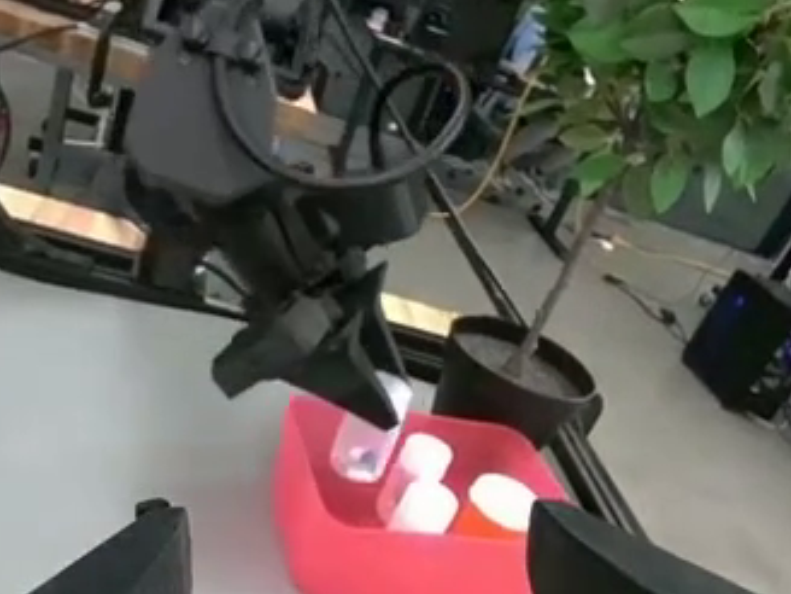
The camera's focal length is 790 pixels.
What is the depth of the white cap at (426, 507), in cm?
46.1
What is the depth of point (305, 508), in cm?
43.9
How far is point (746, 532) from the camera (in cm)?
245.5
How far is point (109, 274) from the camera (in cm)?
67.2
